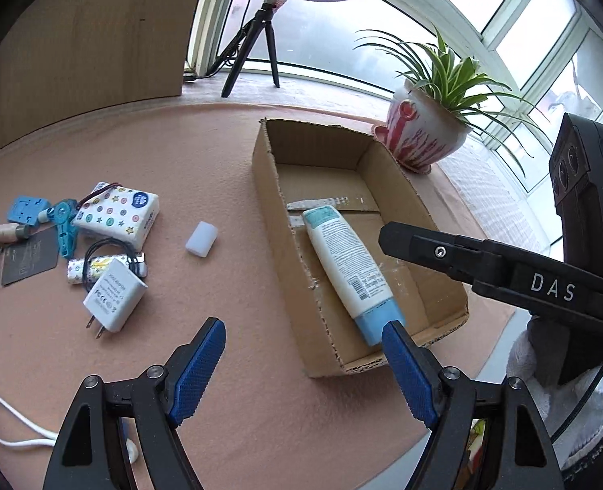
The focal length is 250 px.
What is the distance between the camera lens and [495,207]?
0.587 meters

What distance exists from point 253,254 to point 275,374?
0.361ft

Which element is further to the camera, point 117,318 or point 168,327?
point 168,327

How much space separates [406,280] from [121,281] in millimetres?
283

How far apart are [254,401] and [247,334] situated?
0.181 feet

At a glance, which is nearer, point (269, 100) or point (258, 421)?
point (258, 421)

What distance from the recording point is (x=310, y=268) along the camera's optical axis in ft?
0.782

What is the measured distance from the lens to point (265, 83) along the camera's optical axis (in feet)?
1.487

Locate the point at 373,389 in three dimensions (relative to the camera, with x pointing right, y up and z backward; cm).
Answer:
(6.7, -13.4, -19.5)

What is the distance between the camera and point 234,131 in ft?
1.047

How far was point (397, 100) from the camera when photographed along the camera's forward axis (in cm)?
36.4

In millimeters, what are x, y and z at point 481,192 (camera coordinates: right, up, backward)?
(535, 162, -584)

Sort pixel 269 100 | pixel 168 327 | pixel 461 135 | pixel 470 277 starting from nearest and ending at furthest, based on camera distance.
pixel 470 277 → pixel 168 327 → pixel 461 135 → pixel 269 100

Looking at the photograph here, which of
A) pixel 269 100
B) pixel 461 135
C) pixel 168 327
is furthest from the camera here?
pixel 269 100

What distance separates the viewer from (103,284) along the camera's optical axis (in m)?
0.140

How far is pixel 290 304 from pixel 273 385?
7.0cm

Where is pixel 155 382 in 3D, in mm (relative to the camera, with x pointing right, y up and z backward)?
(-48, -44, -61)

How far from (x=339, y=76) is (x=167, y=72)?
486mm

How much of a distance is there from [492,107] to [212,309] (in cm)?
155.7

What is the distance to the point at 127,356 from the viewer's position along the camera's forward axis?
143mm

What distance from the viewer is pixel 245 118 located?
344 mm

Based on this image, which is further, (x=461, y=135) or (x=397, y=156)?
(x=397, y=156)

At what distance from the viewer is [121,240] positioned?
6.69 inches
